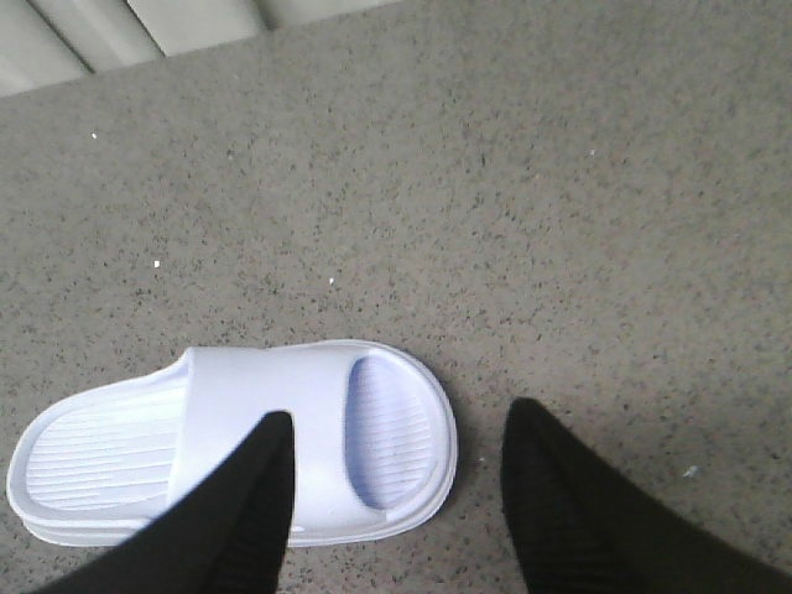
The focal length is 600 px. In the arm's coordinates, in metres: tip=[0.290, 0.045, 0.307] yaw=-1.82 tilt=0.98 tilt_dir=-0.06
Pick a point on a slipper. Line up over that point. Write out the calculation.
Slipper: pixel (105, 460)
Spot straight below the gripper: (520, 585)
Error right in the image ≈ -0.202 m
Error up in the image ≈ 0.066 m
Image right, in the arm's axes = (cos(yaw), sin(yaw)) = (cos(-1.82), sin(-1.82)) = (-0.247, -0.969)
Image up, in the arm's axes = (-sin(yaw), cos(yaw)) = (0.969, -0.247)
Move = error right × image right + error up × image up = -0.202 × (-0.247, -0.969) + 0.066 × (0.969, -0.247) = (0.114, 0.179) m
Target = tip + move = (0.290, 0.045) + (0.114, 0.179) = (0.404, 0.224) m
Length of the move = √(0.114² + 0.179²) = 0.212 m
Lined up before moving (within 0.02 m)? 0.212 ≥ 0.02, so no
